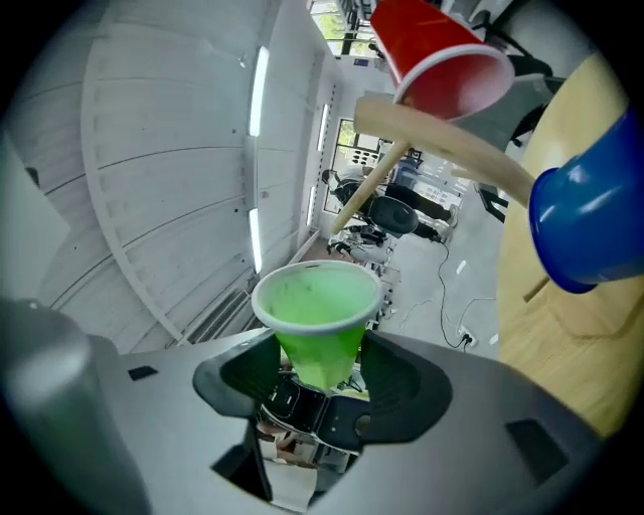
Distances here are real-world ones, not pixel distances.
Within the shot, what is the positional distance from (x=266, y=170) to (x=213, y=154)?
1198mm

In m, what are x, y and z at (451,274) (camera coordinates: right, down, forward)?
(1.365, 0.196, 1.290)

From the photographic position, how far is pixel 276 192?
3214 millimetres

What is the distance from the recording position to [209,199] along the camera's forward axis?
1.729 m

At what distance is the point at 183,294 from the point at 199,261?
53.6 centimetres

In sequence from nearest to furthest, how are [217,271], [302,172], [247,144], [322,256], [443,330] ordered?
1. [443,330]
2. [247,144]
3. [217,271]
4. [302,172]
5. [322,256]

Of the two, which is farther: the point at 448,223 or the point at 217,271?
the point at 217,271

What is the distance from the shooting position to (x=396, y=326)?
208.4cm

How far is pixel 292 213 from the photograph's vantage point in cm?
437.4

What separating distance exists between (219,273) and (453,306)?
10.550ft

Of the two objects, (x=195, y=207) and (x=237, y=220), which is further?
(x=237, y=220)

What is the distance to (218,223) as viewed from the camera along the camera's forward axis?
2035 mm

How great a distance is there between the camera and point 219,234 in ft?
6.956

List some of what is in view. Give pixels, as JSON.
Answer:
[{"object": "blue cup", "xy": [589, 226]}, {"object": "wooden mug tree", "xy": [443, 141]}, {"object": "green cup", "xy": [317, 322]}, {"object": "red cup", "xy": [438, 56]}]

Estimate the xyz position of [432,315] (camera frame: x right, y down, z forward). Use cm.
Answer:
(122.3, 65.5, 137.8)

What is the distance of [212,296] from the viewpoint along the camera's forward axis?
7.590ft

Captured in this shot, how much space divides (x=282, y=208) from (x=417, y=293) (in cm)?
340.8

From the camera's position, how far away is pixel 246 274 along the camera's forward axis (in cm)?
299.9
